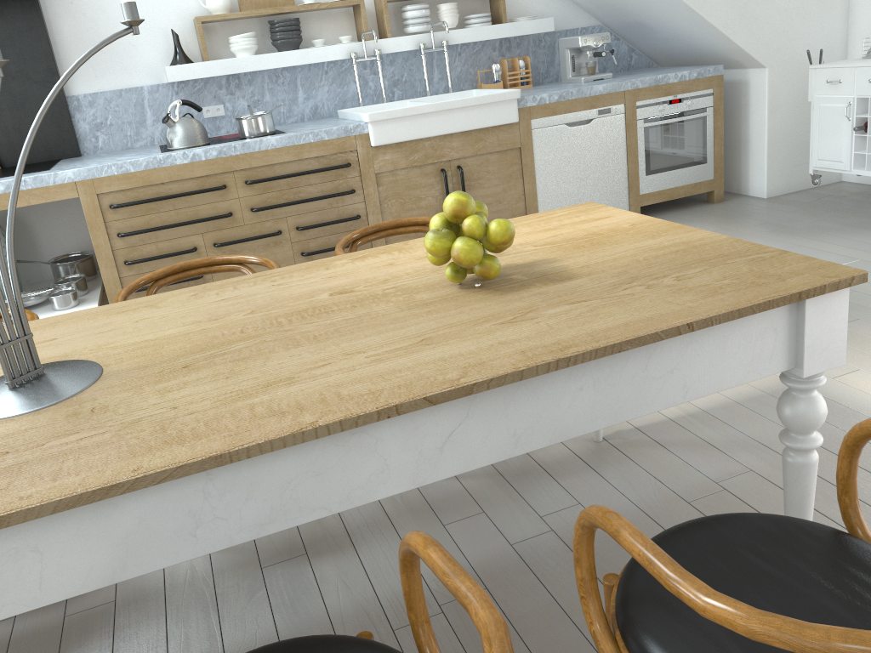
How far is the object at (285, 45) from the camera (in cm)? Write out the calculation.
Endpoints: (271, 44), (301, 41)
Physical span ≈ 20.0 cm
Span in pixels = √((301 - 271)² + (44 - 41)²) = 30 px
Focal length ≈ 750 px
Depth = focal length × physical span / span in pixels = 750 × 20.0 / 30 = 500.0 cm
